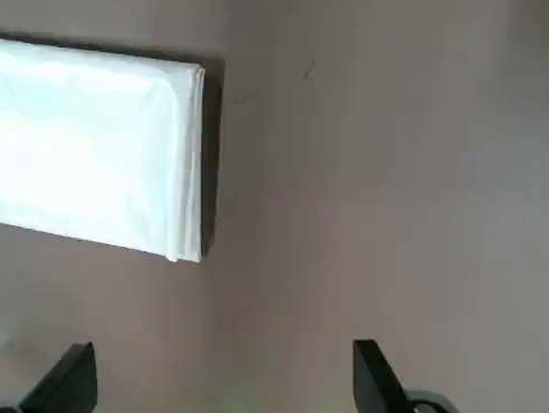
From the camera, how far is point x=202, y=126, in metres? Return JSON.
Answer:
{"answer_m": 0.46}
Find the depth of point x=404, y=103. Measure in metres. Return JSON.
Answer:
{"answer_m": 0.41}
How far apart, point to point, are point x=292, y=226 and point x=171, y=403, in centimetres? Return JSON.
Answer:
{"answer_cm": 38}
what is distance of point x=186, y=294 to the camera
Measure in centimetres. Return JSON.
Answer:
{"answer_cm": 57}
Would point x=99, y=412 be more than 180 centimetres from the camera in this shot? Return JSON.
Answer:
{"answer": false}
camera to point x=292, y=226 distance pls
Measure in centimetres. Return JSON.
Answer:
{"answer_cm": 49}
